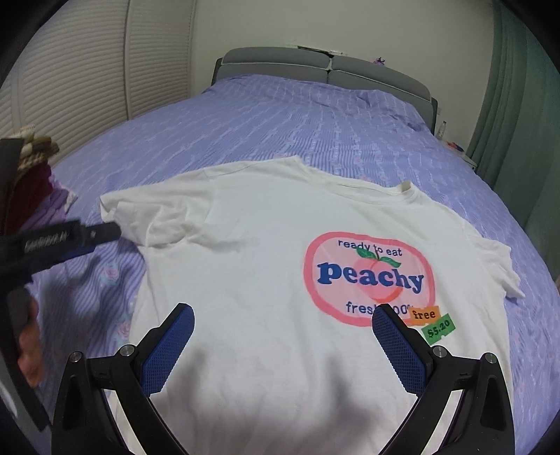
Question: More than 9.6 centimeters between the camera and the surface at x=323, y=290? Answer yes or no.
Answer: Yes.

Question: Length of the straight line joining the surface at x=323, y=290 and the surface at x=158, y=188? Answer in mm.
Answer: 255

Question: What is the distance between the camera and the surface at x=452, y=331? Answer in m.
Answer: 0.172

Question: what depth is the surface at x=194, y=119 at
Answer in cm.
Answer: 56.9

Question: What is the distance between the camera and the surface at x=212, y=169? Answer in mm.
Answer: 314

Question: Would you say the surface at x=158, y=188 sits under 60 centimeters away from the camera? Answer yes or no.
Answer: Yes.

